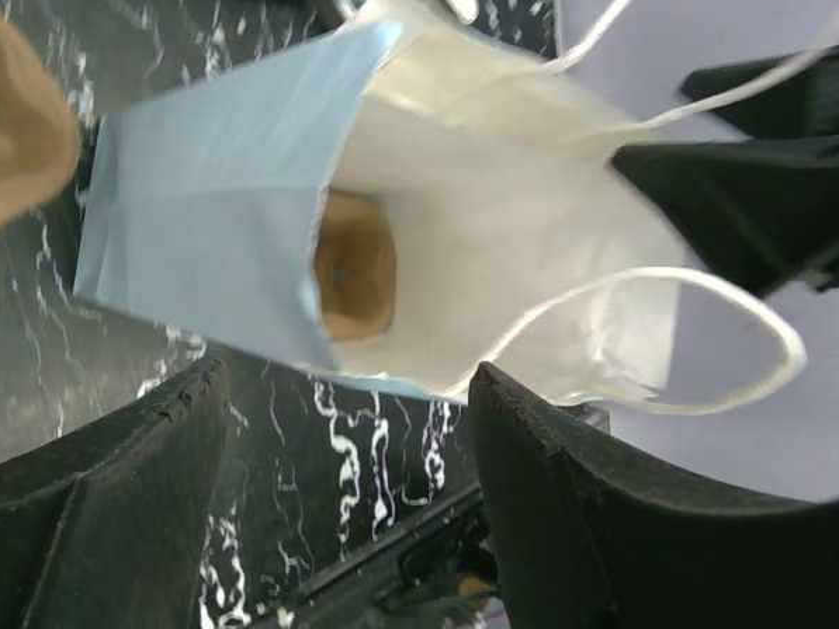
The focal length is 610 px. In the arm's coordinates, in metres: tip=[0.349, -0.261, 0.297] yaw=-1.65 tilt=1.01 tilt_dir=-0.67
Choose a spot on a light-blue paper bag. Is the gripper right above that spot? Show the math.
Light-blue paper bag: at (409, 115)
Going straight down, the gripper lands at: (35, 293)
Gap right in the picture ≈ 0.097 m
Gap up in the picture ≈ 0.084 m
Picture right, in the arm's axes = (cos(yaw), sin(yaw)) = (cos(-1.65), sin(-1.65)) = (-0.079, -0.997)
Picture up, in the arm's axes = (-sin(yaw), cos(yaw)) = (0.997, -0.079)
Move = gap right × picture right + gap up × picture up = 0.097 × (-0.079, -0.997) + 0.084 × (0.997, -0.079) = (0.076, -0.103) m
Target = tip + move = (0.349, -0.261) + (0.076, -0.103) = (0.425, -0.364) m
Distance to move = √(0.076² + (-0.103)²) = 0.128 m
Lined up (within 0.02 m)? 0.128 ≥ 0.02, so no
